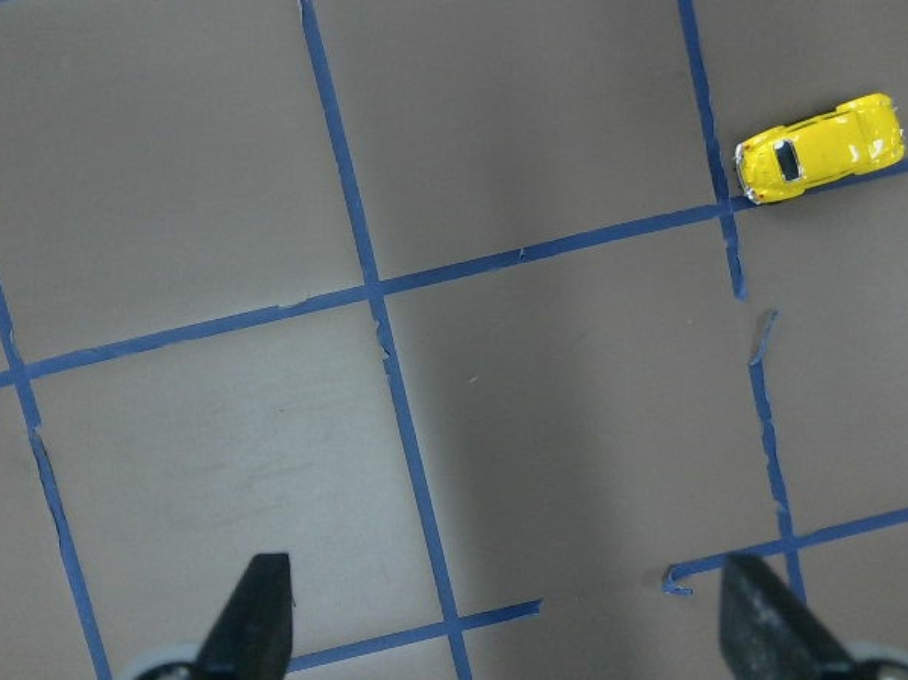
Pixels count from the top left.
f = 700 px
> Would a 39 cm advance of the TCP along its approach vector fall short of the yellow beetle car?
nope
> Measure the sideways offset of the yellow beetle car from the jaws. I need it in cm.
right: 24.0
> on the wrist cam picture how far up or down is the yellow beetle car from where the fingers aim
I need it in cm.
up: 13.6
